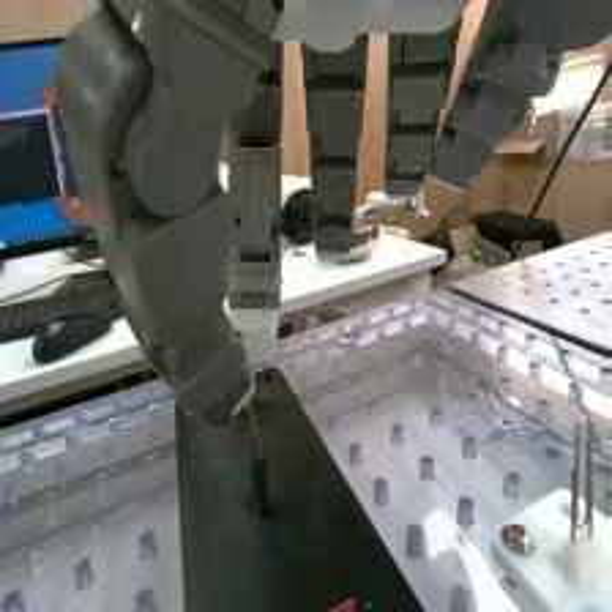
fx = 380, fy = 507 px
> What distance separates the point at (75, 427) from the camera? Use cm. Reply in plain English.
The point at (75, 427) lies at roughly 24.5 cm from the camera.
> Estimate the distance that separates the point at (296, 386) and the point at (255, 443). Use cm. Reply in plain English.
The distance from the point at (296, 386) to the point at (255, 443) is 9.5 cm.
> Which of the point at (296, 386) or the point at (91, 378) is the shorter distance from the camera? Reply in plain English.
Of the point at (296, 386) and the point at (91, 378), the one in front from the camera's view is the point at (296, 386).
